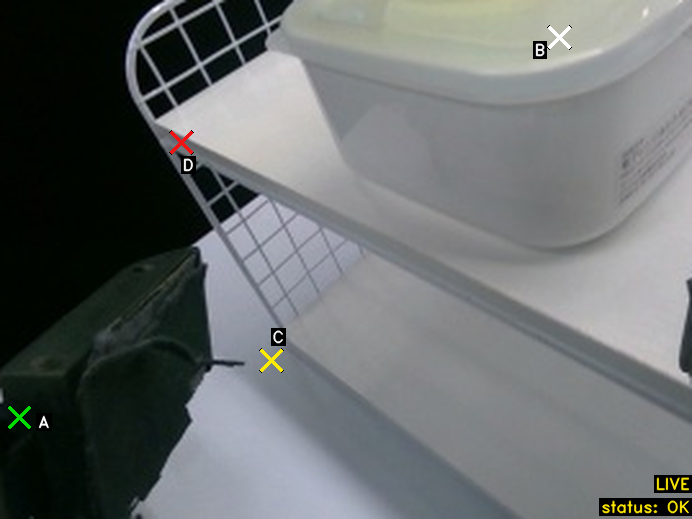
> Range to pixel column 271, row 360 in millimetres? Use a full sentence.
Pixel column 271, row 360 lies at roughly 441 mm from the camera.
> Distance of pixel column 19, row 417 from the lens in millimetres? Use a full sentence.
Seen from the camera, pixel column 19, row 417 lies at a depth of 67 mm.
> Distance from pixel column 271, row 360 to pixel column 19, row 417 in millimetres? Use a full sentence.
In the real scene, pixel column 19, row 417 and pixel column 271, row 360 are separated by 380 mm, point to point.
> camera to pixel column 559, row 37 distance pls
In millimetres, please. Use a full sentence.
The depth of pixel column 559, row 37 is 123 mm.
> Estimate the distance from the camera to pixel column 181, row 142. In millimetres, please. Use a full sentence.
The depth at pixel column 181, row 142 is 304 mm.
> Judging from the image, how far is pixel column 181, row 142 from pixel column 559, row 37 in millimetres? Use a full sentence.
The distance of pixel column 181, row 142 from pixel column 559, row 37 is about 227 mm.
